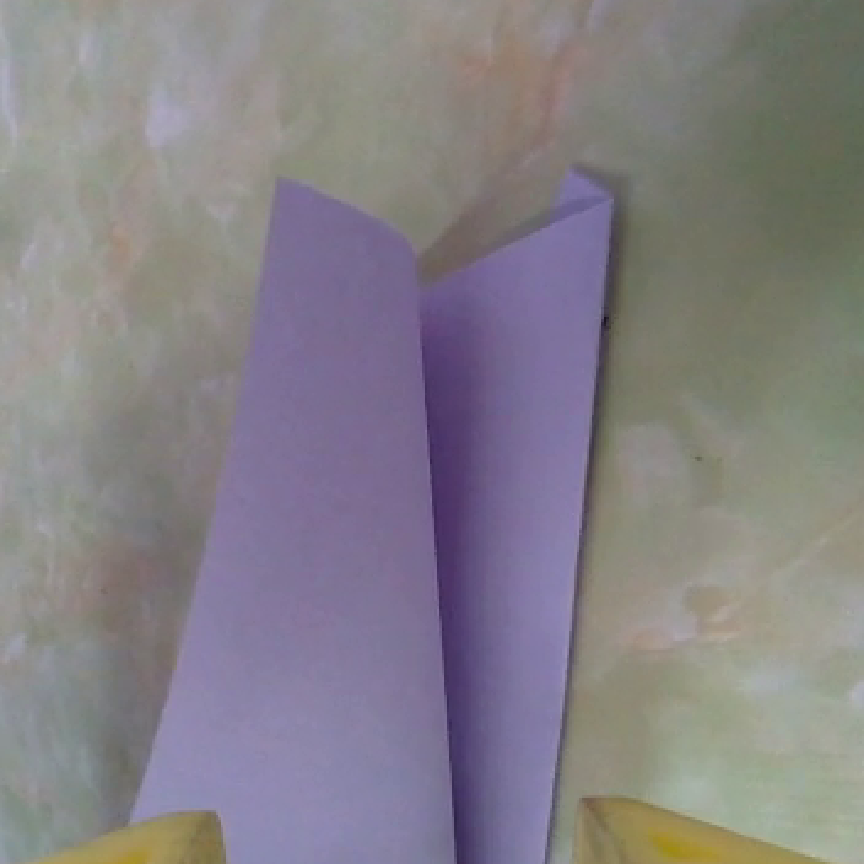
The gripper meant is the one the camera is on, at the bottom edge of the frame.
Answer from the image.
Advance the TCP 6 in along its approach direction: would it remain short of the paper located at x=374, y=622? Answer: nope
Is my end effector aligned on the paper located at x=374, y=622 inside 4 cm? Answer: yep
